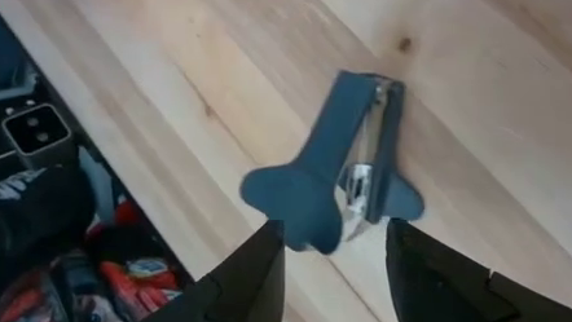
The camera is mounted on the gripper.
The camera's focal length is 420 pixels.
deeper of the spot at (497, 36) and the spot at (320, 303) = The spot at (320, 303).
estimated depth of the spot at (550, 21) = 8.9 centimetres.
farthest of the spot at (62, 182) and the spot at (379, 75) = The spot at (62, 182).
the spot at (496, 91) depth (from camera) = 10.3 centimetres.
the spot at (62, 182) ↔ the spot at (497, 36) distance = 75.8 centimetres.
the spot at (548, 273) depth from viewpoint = 11.3 centimetres.
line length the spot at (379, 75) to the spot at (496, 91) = 3.5 centimetres.
